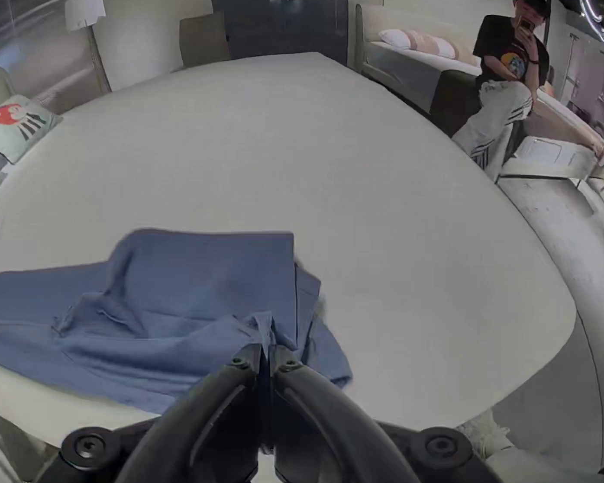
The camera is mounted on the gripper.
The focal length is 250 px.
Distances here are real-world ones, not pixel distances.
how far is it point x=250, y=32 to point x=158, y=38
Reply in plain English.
Between point x=250, y=32 and point x=158, y=38, the distance is 38.4 inches.
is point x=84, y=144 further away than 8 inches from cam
yes
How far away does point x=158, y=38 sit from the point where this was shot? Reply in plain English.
Looking through the camera, point x=158, y=38 is about 64.9 inches away.
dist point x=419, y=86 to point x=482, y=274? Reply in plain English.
Point x=419, y=86 and point x=482, y=274 sit about 75.6 inches from each other.
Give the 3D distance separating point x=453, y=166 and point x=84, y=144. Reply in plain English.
Between point x=453, y=166 and point x=84, y=144, the distance is 34.1 inches.
